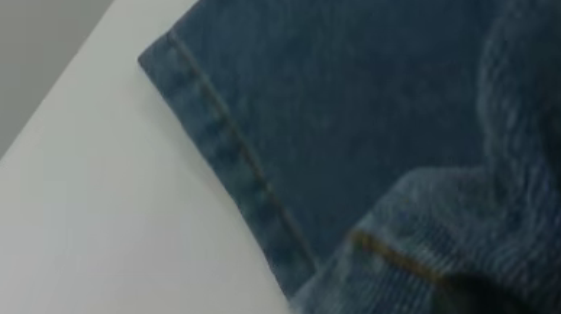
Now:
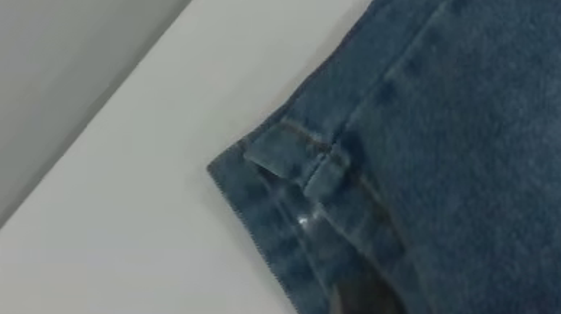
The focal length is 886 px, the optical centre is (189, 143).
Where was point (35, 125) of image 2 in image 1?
[10, 84]
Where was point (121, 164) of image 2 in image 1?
[88, 108]
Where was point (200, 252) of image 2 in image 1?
[165, 183]
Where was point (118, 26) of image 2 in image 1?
out of view
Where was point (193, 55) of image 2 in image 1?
out of view
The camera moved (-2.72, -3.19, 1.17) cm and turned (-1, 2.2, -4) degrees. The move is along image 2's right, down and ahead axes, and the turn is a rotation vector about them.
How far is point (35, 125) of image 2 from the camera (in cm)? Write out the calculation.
Match in image 1: (10, 84)
Lens distortion: small
Corrected for the turn = (10, 84) rotated by (1, -2.2, 4) degrees = (-21, 54)
Shift in y = 54 - 125 = -71 px
Pixels from centre = 54 - 143 = -89 px
Depth = (focal length · move down - pixels from centre · move ahead) / shift = (886 · (-3.19) - (-89) · 1.17) / (-71) = (-2826.34 - (-104.13)) / (-71) = -2722.21 / (-71) = 38.3 cm
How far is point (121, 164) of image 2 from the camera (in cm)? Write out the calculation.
Match in image 1: (88, 108)
Lens distortion: small
Corrected for the turn = (88, 108) rotated by (1, -2.2, 4) degrees = (57, 84)
Shift in y = 84 - 164 = -80 px
Pixels from centre = 84 - 143 = -59 px
Depth = (focal length · move down - pixels from centre · move ahead) / shift = (886 · (-3.19) - (-59) · 1.17) / (-80) = (-2826.34 - (-69.03)) / (-80) = -2757.31 / (-80) = 34.5 cm
